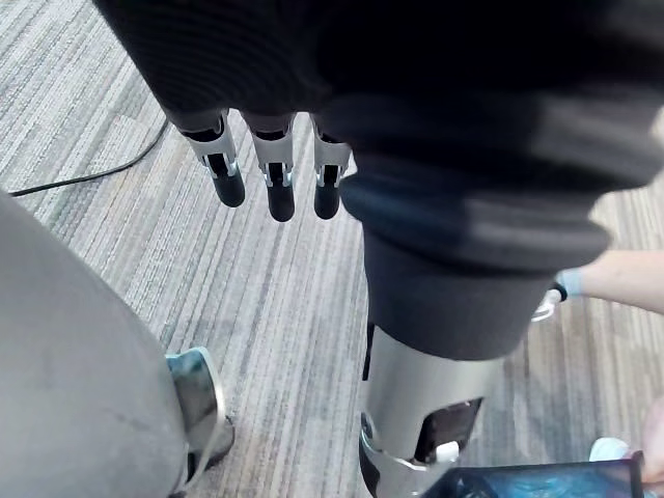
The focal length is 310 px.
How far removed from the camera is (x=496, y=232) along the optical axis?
51mm

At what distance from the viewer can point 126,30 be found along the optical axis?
71mm

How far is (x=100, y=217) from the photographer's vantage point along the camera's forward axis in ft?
1.692

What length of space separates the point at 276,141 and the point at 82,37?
74.8cm

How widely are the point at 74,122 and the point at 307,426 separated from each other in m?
0.664

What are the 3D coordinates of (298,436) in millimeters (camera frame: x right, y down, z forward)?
(-69, 287, 510)

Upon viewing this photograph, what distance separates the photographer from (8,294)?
113 mm

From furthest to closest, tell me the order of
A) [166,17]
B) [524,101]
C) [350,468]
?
[350,468] → [166,17] → [524,101]

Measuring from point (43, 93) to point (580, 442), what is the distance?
1.256 meters

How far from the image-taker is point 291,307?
0.571 metres

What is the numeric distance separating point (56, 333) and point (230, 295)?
0.425 metres

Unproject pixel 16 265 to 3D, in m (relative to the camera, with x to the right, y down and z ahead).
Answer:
(-0.123, 0.002, 0.118)

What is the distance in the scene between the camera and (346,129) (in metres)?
0.063

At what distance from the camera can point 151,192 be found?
1.828ft

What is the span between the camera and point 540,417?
65.3 cm

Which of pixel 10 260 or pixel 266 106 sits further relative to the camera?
pixel 10 260

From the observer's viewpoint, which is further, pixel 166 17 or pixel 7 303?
pixel 7 303

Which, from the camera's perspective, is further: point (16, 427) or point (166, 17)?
point (16, 427)

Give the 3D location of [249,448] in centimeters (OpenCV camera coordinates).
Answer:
(-14.1, 29.2, 48.4)

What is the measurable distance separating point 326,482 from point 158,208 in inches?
21.21

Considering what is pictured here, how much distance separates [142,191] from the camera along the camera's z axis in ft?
1.809

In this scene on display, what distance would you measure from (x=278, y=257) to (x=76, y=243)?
315 millimetres

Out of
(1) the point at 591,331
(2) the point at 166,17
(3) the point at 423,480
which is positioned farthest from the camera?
(1) the point at 591,331
